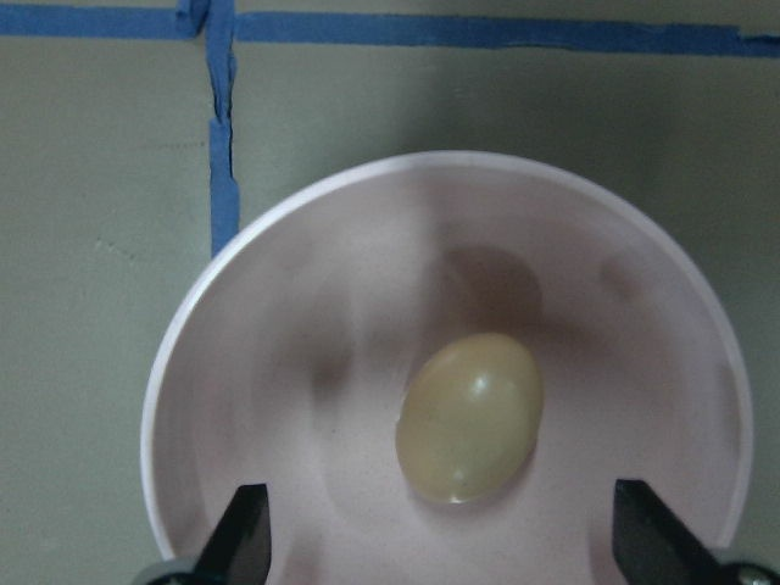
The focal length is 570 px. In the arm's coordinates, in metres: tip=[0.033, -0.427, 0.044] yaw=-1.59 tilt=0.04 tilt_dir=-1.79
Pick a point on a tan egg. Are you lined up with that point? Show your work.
Tan egg: at (467, 429)
Where the gripper would land: (431, 474)
Offset right in the picture ~ 0.011 m
Offset up in the picture ~ 0.014 m
Picture right, in the arm's axes = (cos(yaw), sin(yaw)) = (cos(-1.59), sin(-1.59)) = (-0.019, -1.000)
Picture up, in the arm's axes = (-sin(yaw), cos(yaw)) = (1.000, -0.019)
Move = offset right * picture right + offset up * picture up = 0.011 * (-0.019, -1.000) + 0.014 * (1.000, -0.019) = (0.014, -0.011) m
Goal = tip + move = (0.033, -0.427) + (0.014, -0.011) = (0.047, -0.438) m
Length of the move = sqrt(0.014**2 + (-0.011)**2) = 0.018 m
Lined up (within 0.02 m)? 0.018 < 0.02, so yes
